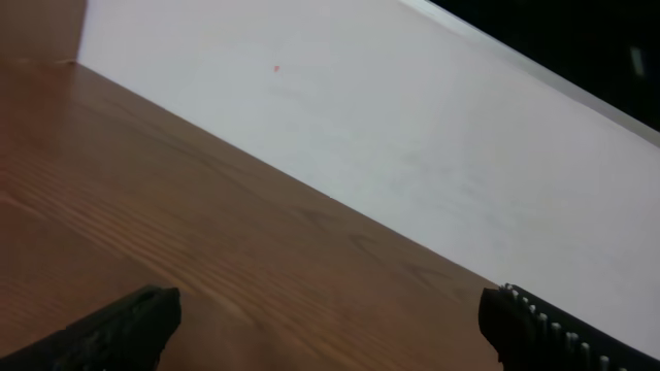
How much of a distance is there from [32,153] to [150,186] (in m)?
0.124

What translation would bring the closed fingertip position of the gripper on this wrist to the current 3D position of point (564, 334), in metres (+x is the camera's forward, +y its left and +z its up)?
(-0.027, -0.049, 0.003)

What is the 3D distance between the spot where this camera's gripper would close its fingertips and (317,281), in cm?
33.8

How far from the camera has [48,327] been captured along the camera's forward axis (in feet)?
0.785

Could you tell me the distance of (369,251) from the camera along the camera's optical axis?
1.778 feet

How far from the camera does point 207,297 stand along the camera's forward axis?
0.326 metres

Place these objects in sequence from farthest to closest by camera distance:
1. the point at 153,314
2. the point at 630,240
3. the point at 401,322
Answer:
the point at 630,240, the point at 401,322, the point at 153,314

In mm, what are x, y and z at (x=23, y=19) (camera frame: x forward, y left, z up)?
(497, 462, 249)

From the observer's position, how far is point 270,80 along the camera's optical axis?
58.7cm

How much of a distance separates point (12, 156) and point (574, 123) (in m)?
0.778

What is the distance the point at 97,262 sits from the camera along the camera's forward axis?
300 mm

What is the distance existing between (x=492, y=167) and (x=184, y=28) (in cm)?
59.1

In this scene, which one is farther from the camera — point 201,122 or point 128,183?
point 201,122

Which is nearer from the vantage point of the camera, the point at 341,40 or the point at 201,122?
the point at 341,40

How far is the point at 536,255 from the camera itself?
64.0 cm

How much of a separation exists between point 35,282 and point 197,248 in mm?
140

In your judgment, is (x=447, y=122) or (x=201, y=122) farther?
(x=201, y=122)

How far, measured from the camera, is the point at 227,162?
1.874ft

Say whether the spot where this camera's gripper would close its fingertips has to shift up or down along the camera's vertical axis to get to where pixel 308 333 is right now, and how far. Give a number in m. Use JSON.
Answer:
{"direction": "down", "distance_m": 0.120}

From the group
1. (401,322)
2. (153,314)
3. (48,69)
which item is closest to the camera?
(153,314)

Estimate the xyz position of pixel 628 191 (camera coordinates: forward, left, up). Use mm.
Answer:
(584, -522, -10)

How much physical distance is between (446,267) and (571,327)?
596mm

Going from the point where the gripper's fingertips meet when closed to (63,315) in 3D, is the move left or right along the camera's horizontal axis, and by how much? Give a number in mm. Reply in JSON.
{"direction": "left", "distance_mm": 202}

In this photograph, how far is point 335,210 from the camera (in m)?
0.611

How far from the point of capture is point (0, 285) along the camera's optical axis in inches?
9.73

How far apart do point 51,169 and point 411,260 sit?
523mm

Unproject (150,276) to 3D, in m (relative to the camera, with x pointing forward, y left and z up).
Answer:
(0.314, 0.172, -0.086)
